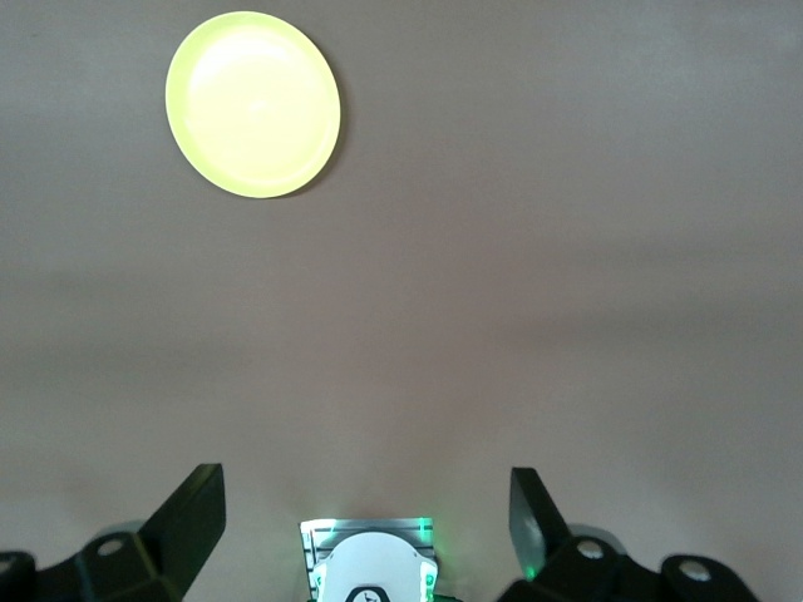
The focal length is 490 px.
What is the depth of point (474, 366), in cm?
62.4
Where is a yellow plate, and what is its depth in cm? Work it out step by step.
Pixel: (252, 100)
Endpoints: (166, 104), (339, 104)
Size in pixels = 339 − 166 = 173 px
Real size ≈ 18.5 cm
Distance from the camera = focal length × real size / size in pixels = 490 × 18.5 / 173 = 52.4 cm
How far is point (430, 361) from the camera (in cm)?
62.3
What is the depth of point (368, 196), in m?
0.55
